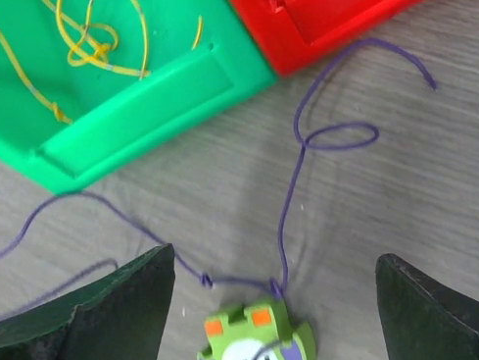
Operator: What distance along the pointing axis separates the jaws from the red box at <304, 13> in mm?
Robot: approximately 69mm
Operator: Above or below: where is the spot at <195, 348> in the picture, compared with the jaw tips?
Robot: below
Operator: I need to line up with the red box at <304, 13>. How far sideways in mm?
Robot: right by 11mm
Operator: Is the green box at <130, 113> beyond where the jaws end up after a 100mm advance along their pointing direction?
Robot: no
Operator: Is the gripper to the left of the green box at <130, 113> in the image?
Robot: no
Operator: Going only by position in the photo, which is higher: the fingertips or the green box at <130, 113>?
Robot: the green box at <130, 113>
